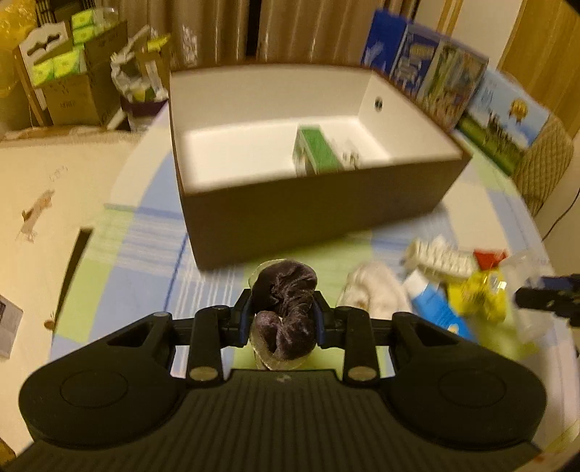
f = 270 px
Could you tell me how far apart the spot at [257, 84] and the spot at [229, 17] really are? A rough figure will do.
116 cm
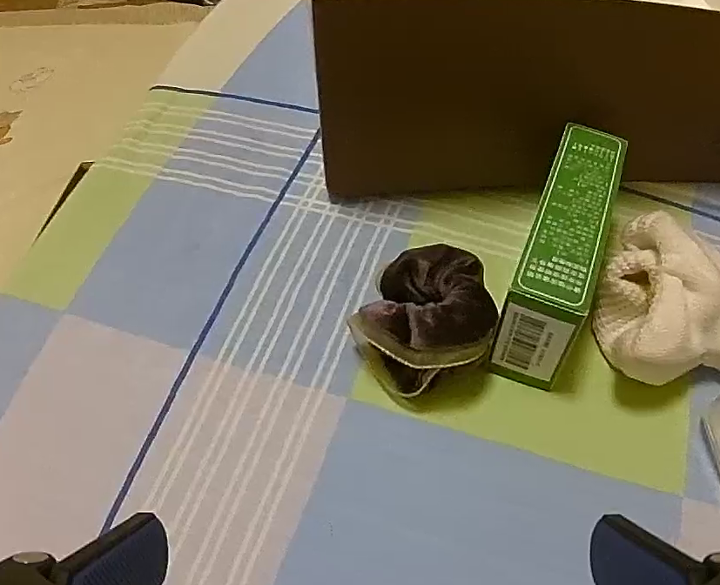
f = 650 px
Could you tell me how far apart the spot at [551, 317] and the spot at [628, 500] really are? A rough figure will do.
8 cm
